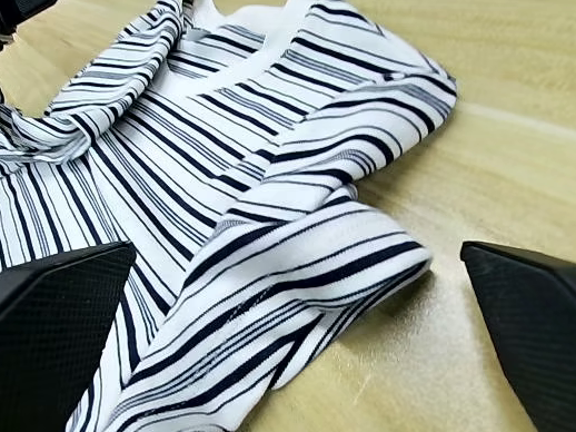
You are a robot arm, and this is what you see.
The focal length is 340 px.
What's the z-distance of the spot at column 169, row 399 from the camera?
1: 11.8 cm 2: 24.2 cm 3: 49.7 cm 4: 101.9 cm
1: 11.8 cm
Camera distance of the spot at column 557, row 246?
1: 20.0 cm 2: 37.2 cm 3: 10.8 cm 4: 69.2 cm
3: 10.8 cm
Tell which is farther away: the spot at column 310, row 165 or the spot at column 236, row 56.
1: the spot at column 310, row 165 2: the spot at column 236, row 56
2: the spot at column 236, row 56
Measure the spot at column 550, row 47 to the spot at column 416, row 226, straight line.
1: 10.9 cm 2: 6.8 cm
1: 10.9 cm
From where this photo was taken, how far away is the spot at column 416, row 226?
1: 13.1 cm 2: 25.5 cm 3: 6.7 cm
1: 13.1 cm
